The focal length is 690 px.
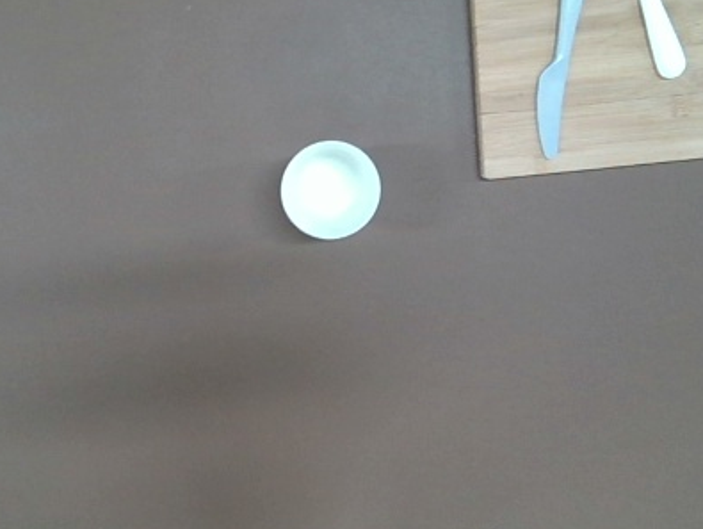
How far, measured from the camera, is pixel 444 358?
0.647 m

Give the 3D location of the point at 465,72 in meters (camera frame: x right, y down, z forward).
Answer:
(0.097, -0.165, 0.605)

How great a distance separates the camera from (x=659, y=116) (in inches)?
23.94

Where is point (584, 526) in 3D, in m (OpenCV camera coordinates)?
(0.228, 0.257, 0.678)

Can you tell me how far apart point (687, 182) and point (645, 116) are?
7.2 centimetres

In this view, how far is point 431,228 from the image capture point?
0.627m

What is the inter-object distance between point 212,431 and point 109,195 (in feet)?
0.800

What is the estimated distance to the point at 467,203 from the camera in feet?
2.048

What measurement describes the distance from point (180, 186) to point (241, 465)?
0.901 feet

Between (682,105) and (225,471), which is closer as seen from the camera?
(682,105)

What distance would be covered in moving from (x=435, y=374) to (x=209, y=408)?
0.713 feet

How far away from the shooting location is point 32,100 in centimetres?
60.0

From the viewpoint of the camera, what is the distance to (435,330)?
0.642m

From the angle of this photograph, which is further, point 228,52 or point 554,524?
point 554,524

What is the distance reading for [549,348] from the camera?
64.7 centimetres

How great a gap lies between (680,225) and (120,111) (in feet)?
1.667

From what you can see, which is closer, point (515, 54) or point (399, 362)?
point (515, 54)

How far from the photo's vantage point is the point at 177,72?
60.0cm

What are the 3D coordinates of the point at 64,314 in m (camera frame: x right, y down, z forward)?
(-0.270, 0.047, 0.632)

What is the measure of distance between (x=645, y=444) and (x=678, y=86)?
328 mm

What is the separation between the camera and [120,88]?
0.600 metres
